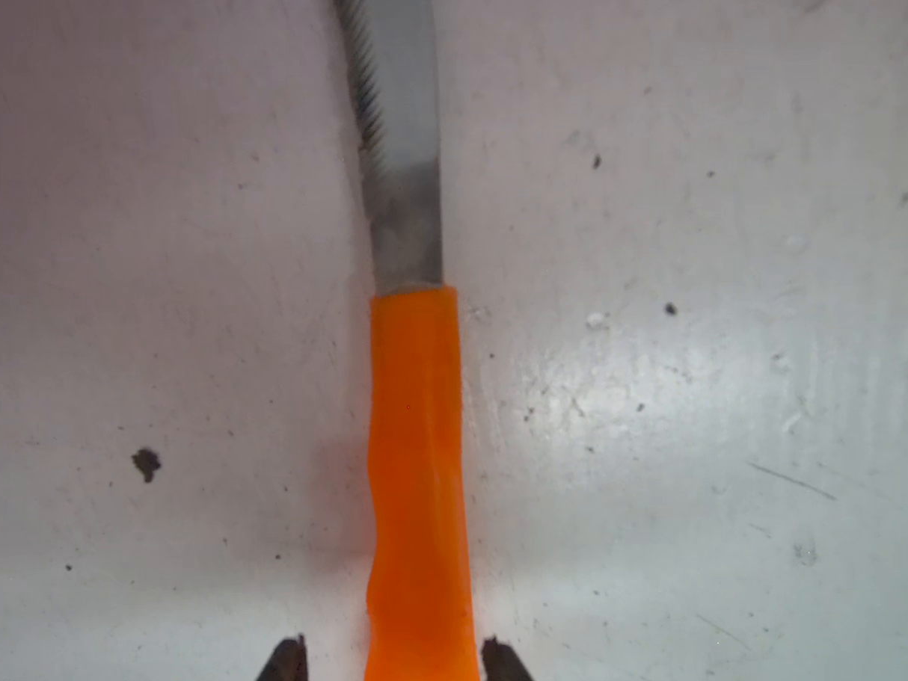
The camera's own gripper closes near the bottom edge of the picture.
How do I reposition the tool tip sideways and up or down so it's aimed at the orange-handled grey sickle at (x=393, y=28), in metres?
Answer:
right 0.001, up 0.100
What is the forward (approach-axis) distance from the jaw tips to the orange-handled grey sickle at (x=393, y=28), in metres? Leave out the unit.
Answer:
0.035
